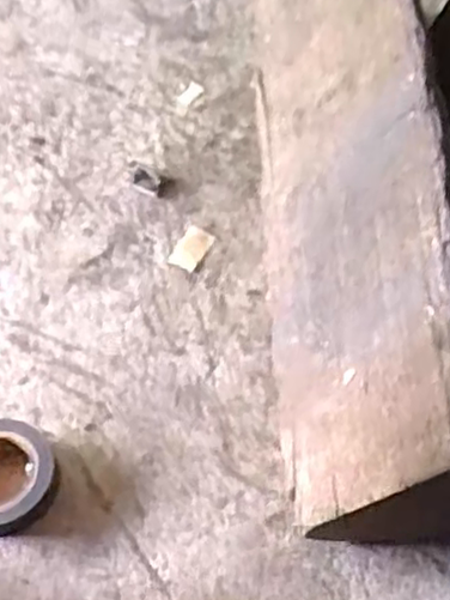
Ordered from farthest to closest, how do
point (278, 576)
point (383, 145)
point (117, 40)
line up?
1. point (117, 40)
2. point (383, 145)
3. point (278, 576)

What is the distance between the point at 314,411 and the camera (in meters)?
0.444

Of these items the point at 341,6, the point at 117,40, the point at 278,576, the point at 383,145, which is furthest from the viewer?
the point at 117,40

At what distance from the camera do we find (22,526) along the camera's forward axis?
45.1cm

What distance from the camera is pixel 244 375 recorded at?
1.641 ft

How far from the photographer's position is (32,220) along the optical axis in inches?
22.16

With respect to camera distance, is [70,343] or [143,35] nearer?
[70,343]

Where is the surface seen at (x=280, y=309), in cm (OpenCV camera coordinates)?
(3.3, 0.6, 50.8)

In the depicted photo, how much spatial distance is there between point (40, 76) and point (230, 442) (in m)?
0.312

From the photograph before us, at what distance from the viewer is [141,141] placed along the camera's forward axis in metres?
0.606

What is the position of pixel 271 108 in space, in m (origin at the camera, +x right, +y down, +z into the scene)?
(0.031, -0.125, 0.594)

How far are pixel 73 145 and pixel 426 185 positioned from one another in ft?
0.870

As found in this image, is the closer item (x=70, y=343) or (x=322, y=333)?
(x=322, y=333)

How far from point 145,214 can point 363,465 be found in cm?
24.3

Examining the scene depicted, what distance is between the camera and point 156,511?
0.450 metres

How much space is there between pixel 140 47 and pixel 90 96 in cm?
5.9

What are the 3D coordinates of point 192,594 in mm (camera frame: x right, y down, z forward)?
(-17, 149, 426)

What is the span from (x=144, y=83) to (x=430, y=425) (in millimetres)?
364

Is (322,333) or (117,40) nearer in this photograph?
(322,333)

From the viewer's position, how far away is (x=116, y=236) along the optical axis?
1.821ft

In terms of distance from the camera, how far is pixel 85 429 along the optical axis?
485 millimetres

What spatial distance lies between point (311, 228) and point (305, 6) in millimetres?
169

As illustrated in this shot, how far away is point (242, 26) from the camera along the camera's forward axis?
0.689 meters
